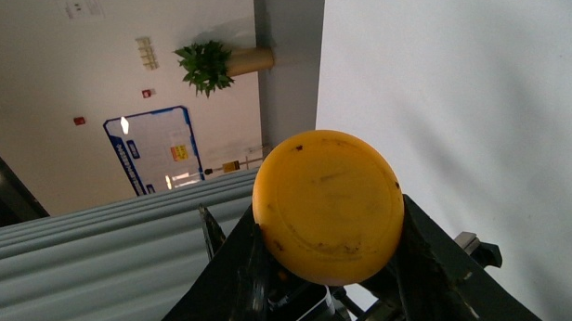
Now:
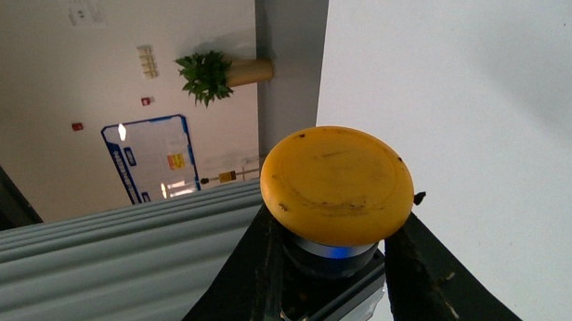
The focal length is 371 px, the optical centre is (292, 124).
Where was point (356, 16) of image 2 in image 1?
out of view
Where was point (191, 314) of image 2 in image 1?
on the gripper
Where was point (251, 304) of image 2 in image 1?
on the gripper
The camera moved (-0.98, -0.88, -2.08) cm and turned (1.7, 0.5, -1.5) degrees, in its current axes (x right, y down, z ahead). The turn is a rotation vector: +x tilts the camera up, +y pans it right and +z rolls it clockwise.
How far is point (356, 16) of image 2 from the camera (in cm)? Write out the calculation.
Match in image 1: out of view, so can't triangulate
Depth ~ 38.8 cm
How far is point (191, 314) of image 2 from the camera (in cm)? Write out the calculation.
Match in image 1: it moves with the camera, so can't triangulate
Depth ~ 6.1 cm
